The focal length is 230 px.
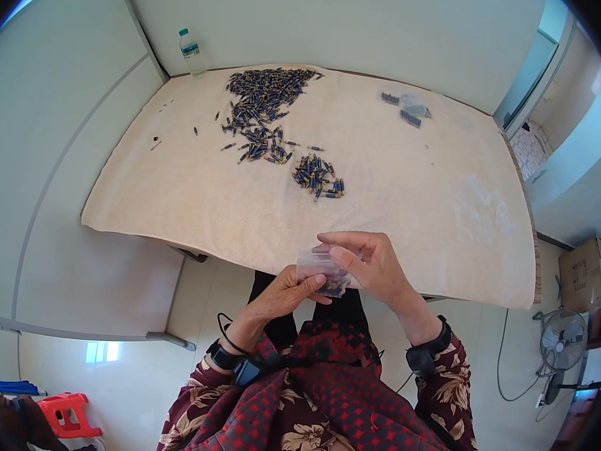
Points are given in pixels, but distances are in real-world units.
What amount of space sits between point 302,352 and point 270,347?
9.0cm

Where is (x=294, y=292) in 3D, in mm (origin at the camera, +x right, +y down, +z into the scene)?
(-7, 91, 306)

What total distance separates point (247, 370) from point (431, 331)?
11.03 inches

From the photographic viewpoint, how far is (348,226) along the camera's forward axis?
432 mm

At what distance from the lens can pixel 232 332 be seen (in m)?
0.31

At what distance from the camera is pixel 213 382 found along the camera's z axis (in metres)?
0.30

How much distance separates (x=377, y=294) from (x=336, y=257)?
0.06 metres

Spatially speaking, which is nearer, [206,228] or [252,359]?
[252,359]

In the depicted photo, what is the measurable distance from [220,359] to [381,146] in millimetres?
559

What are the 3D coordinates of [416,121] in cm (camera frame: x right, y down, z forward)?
(33.4, -29.5, 55.2)

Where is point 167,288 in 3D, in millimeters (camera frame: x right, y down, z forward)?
(-689, 326, 1026)

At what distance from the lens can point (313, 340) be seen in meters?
0.47

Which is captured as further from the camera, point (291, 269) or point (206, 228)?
point (206, 228)

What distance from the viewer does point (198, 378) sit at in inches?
11.64

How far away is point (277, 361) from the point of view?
0.41 m

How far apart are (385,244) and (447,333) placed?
18.0 cm

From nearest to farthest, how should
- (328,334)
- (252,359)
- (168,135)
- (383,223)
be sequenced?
1. (252,359)
2. (383,223)
3. (328,334)
4. (168,135)

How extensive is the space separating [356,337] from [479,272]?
333 mm

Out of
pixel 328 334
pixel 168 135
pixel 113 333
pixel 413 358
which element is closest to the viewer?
pixel 413 358

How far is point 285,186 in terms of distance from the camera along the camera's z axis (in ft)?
1.56

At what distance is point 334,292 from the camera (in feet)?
1.14

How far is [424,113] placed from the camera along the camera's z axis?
0.56 m

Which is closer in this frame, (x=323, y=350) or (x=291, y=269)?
(x=291, y=269)
